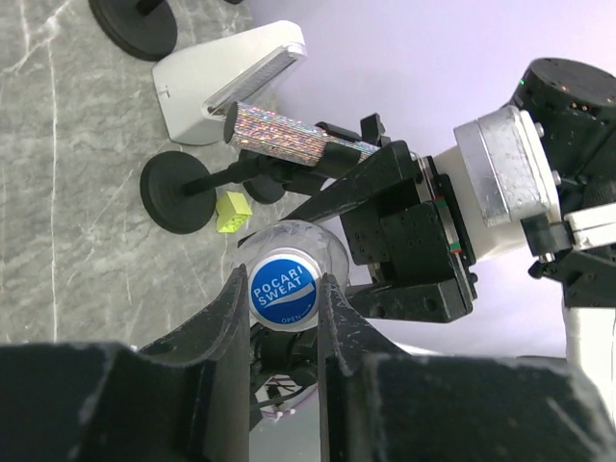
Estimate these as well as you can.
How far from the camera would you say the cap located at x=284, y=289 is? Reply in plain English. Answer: Depth: 0.119 m.
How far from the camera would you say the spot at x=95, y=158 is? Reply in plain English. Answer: Depth: 0.416 m.
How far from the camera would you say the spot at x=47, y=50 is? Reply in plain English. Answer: Depth: 0.391 m.
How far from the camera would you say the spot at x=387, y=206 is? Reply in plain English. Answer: Depth: 0.221 m.
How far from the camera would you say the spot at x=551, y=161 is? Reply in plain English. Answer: Depth: 0.208 m.
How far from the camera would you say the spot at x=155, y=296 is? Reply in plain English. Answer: Depth: 0.451 m.
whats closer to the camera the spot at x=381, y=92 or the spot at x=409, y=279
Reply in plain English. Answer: The closer one is the spot at x=409, y=279.
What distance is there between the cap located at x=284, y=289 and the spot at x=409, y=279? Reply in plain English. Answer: The distance is about 0.116 m.
